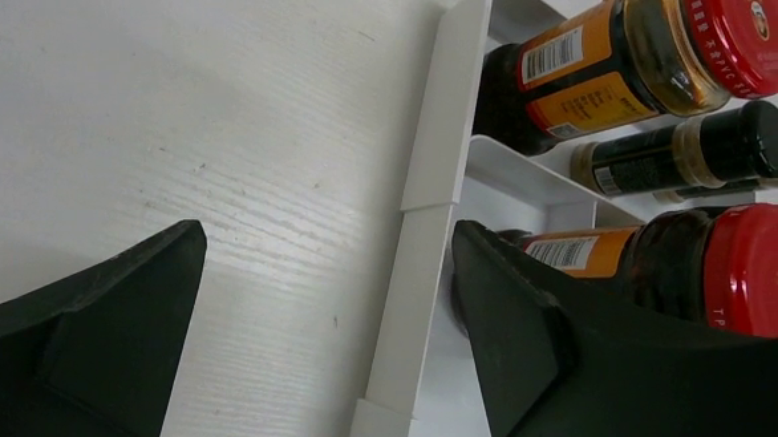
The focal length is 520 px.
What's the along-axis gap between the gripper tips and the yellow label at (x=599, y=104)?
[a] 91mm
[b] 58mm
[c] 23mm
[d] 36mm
a
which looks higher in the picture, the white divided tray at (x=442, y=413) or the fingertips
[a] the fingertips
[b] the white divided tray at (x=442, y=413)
a
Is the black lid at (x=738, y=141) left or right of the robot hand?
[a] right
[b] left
a
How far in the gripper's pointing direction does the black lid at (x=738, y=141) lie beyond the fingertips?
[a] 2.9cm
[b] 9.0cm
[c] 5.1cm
b
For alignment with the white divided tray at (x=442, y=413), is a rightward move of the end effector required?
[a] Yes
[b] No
a
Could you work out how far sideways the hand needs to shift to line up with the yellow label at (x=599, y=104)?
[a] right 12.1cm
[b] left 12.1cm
a
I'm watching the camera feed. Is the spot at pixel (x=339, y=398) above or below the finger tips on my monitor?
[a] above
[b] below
b
